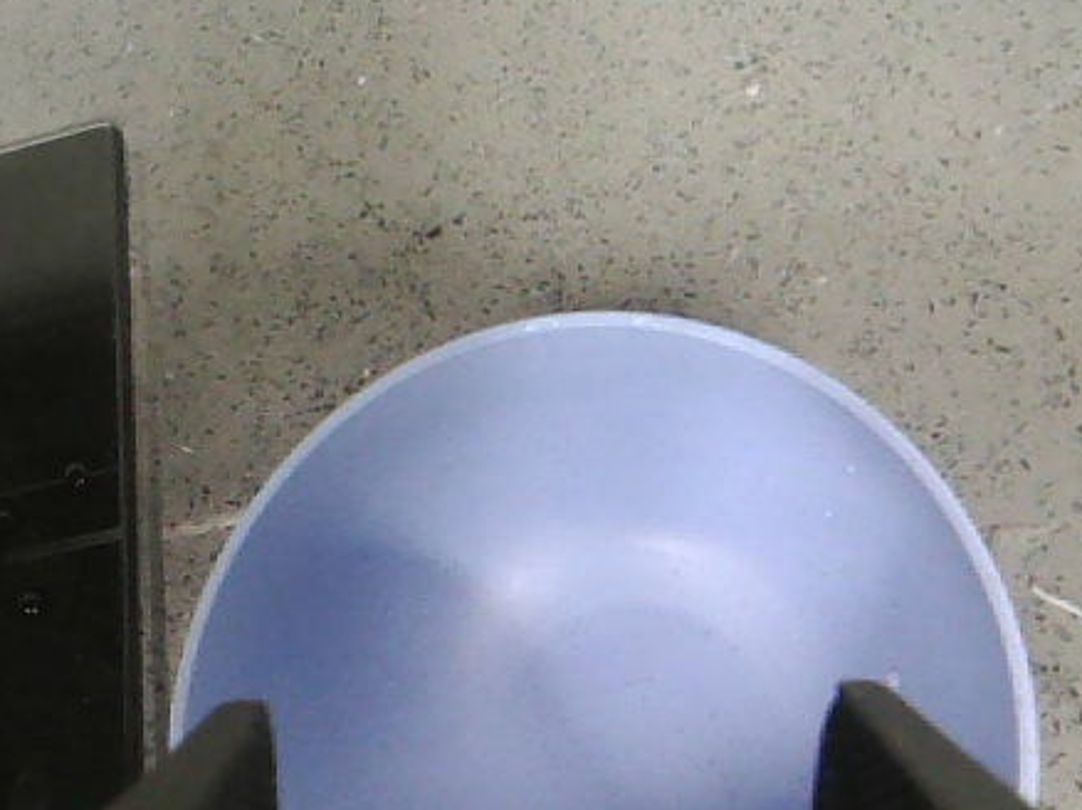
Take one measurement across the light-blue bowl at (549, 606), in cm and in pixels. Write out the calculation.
Real span ~ 15.1 cm
Edge pixels: (179, 691), (1031, 691)
Apparent span = 1031 - 179 = 852 px
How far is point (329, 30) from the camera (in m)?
0.367
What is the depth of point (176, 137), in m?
0.366
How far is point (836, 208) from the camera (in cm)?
30.7
